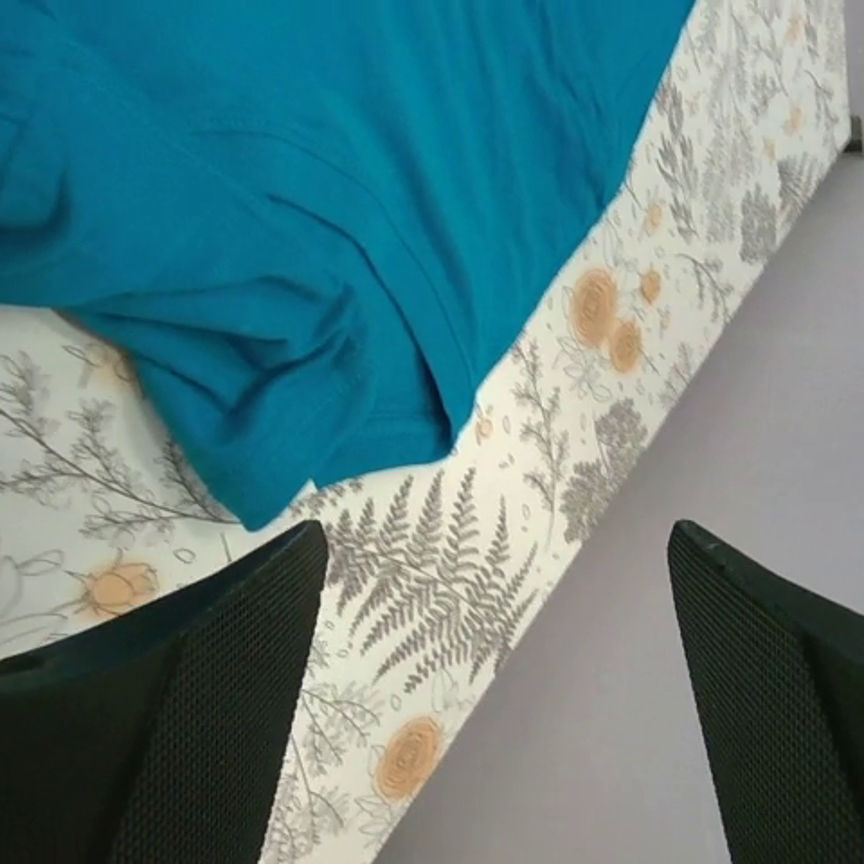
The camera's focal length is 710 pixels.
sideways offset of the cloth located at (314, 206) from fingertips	56 millimetres left
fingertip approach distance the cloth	112 millimetres
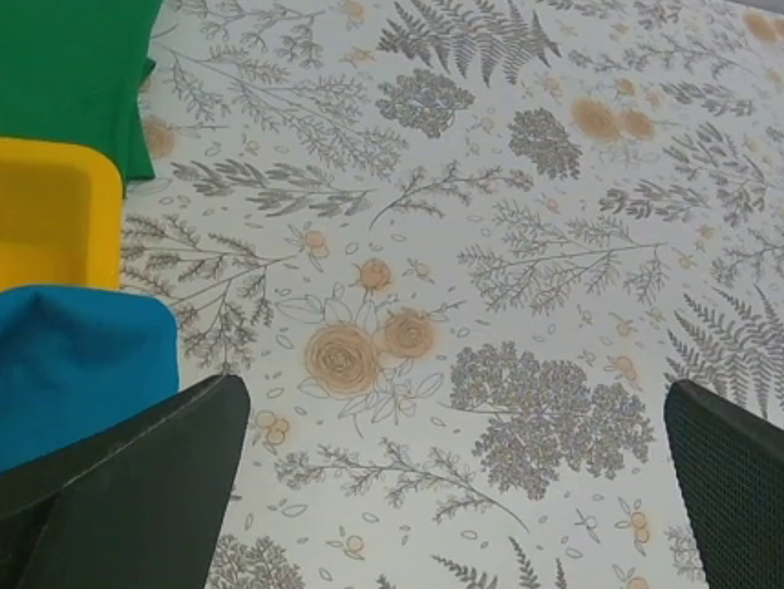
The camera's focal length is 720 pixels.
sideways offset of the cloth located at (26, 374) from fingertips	146 millimetres left
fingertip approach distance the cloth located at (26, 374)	55 millimetres
